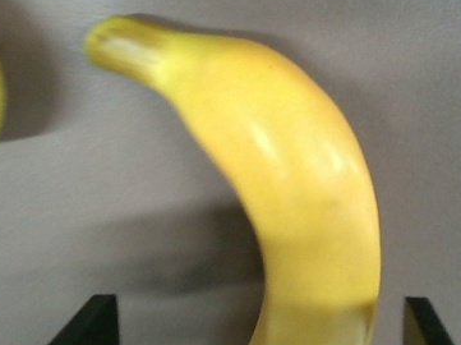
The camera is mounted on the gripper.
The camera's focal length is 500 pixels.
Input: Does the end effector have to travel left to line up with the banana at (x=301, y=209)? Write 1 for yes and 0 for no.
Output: 0
